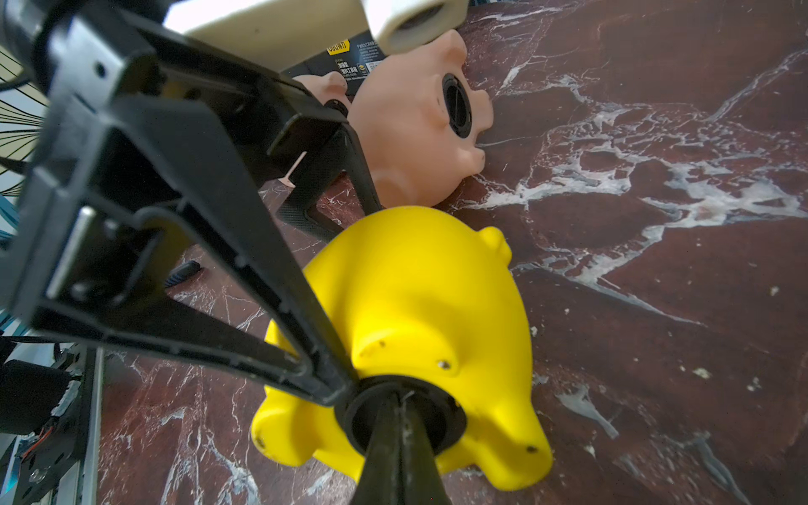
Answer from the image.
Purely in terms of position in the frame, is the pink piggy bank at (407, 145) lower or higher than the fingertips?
Higher.

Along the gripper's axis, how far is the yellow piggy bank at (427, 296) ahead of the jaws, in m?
0.009 m.

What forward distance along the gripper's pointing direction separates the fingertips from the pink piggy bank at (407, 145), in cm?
13.6 cm.

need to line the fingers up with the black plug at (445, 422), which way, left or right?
Right.

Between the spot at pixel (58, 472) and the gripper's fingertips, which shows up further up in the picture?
The gripper's fingertips.

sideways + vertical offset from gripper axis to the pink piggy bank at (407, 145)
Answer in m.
Right: 0.005 m, up: 0.061 m.

